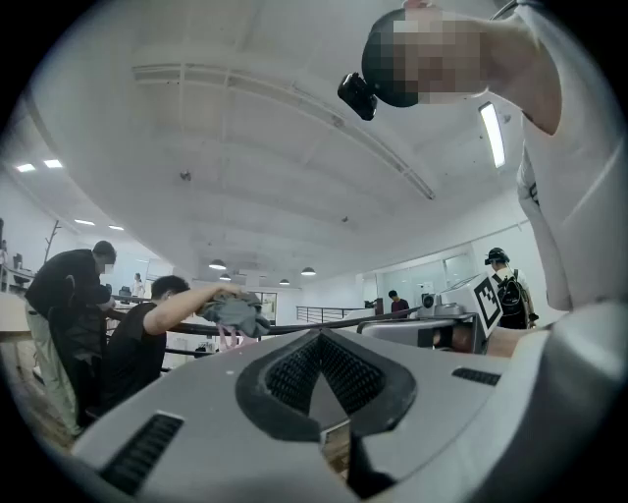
What depth would a depth sensor at the camera report for the spot at pixel (385, 189)? Roughly is fine. -> ~3.0 m
Between the spot at pixel (365, 122) and the spot at pixel (385, 189), how far is it? Roughly is fine. -> ~1.8 m
Estimate the distance that separates the spot at pixel (225, 141) and the spot at pixel (340, 228). Roughly is fine. -> ~3.7 m
Please report the distance between the lens and the spot at pixel (194, 173). Roughly is fine. -> ~2.3 m
Work out which of the spot at pixel (365, 122) and the spot at pixel (371, 213) is closer to the camera. -> The spot at pixel (365, 122)
Looking at this photo, what's the depth of the spot at pixel (340, 228)? Roughly is fine. -> ~4.6 m
